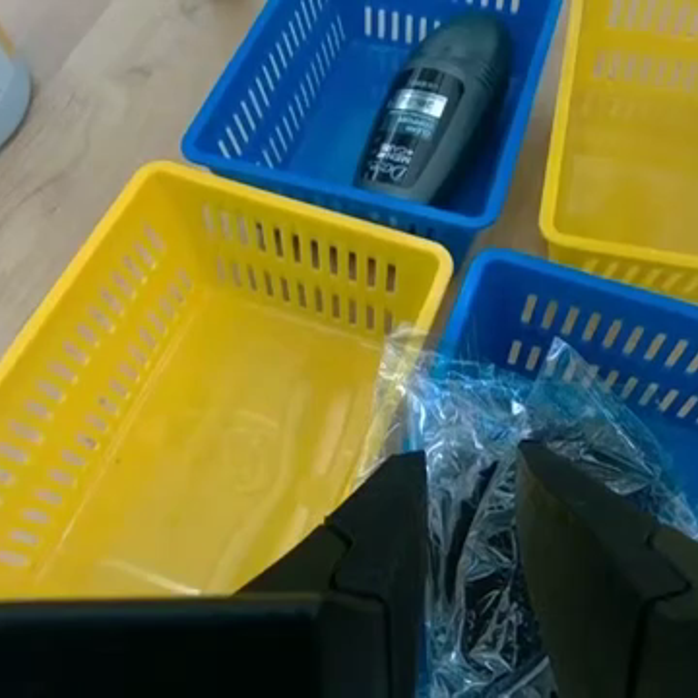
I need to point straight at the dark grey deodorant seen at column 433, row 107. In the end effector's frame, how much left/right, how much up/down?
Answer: left: 0.1 cm / up: 6.3 cm
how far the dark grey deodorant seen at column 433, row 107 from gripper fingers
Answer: 18.3 cm
